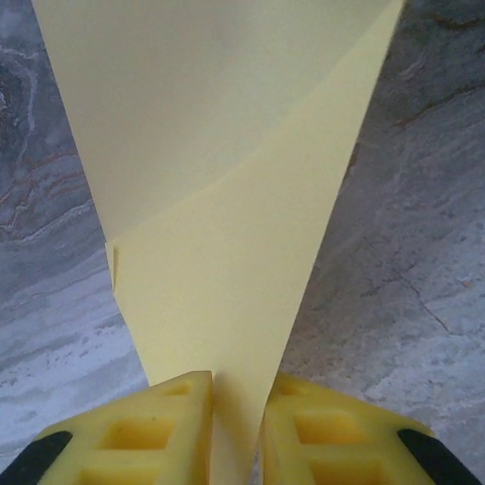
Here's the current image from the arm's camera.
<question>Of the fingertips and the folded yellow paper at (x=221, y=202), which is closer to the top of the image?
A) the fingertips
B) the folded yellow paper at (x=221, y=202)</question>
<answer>B</answer>
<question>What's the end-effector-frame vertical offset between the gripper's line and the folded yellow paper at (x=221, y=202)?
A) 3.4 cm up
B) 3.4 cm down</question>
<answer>A</answer>
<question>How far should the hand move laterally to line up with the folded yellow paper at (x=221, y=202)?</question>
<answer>0.3 cm left.</answer>
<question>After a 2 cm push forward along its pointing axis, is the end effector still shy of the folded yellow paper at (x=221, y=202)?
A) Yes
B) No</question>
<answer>A</answer>
